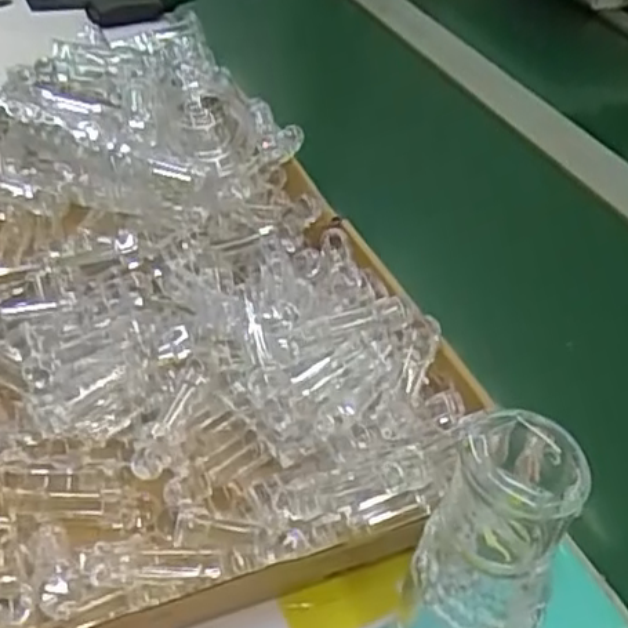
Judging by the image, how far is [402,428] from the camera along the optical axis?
1.675 ft

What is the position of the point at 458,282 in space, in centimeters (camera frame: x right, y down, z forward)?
(22.3, -4.9, 129.8)

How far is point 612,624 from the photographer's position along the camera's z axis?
1.541ft

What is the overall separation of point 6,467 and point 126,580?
0.11 metres

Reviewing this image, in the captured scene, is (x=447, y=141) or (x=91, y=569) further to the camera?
(x=447, y=141)

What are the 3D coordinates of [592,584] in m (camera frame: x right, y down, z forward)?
(0.160, 0.155, 0.477)

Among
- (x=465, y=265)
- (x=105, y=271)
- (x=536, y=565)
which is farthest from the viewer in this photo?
(x=465, y=265)

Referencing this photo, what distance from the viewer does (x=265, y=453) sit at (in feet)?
1.73

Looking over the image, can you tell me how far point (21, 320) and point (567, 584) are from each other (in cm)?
37.3

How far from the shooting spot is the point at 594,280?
3.879 feet

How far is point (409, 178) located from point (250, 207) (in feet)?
1.72

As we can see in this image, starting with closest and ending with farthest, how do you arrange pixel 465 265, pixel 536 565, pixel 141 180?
pixel 536 565, pixel 141 180, pixel 465 265

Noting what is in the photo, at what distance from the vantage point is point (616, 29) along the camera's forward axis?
139.9 cm

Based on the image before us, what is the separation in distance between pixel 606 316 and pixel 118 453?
88.1 centimetres

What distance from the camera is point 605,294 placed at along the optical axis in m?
1.18

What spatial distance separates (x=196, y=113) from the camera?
30.16 inches

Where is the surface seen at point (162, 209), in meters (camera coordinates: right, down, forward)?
(-0.122, -0.084, 0.682)

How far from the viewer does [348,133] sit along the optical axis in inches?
46.48

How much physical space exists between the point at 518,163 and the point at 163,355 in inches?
27.66

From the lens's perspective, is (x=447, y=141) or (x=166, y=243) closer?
(x=166, y=243)

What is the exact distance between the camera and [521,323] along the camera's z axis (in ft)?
4.26

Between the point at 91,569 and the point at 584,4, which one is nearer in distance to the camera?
the point at 91,569

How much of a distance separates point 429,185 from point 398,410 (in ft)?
2.34
